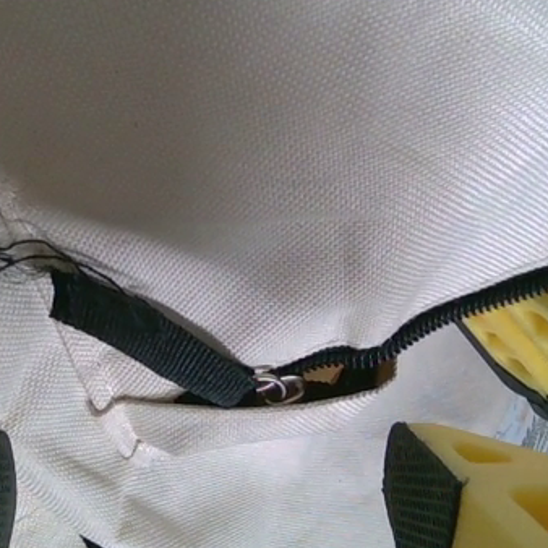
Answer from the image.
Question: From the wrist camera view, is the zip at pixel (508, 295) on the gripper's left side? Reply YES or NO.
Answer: NO

